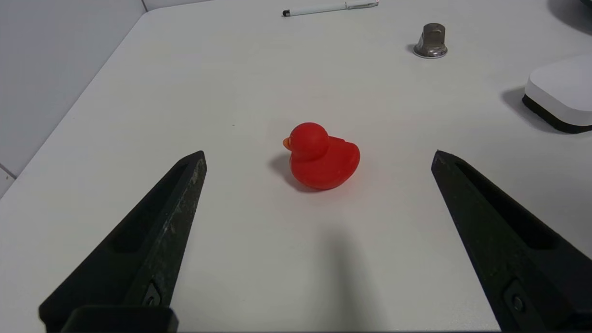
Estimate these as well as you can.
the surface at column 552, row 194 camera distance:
0.241 m.
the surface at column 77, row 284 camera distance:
0.077 m.
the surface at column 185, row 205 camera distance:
0.114 m.
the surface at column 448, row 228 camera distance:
0.234 m.
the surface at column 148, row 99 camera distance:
0.405 m.
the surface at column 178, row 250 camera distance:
0.108 m.
